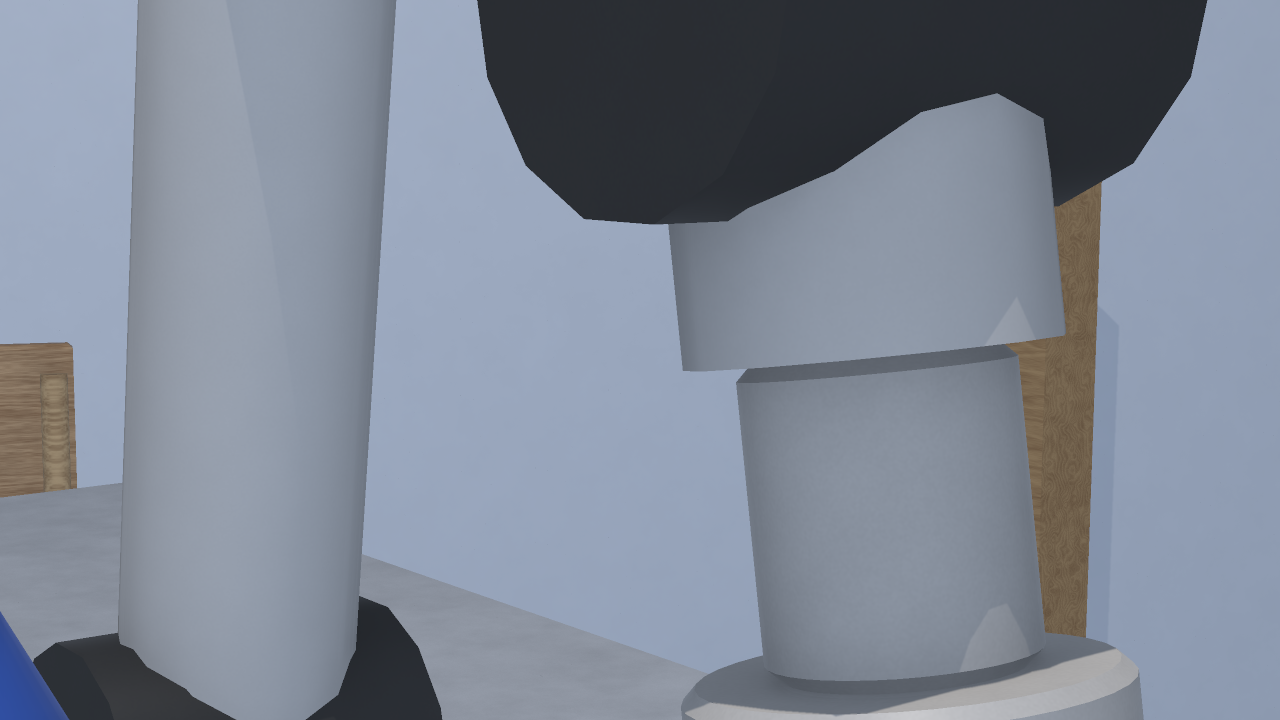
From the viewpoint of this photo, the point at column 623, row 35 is 35 centimeters away.
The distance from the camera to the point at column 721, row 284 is 36 centimeters.
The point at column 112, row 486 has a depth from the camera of 195 centimeters.
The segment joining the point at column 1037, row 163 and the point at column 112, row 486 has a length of 170 centimeters.
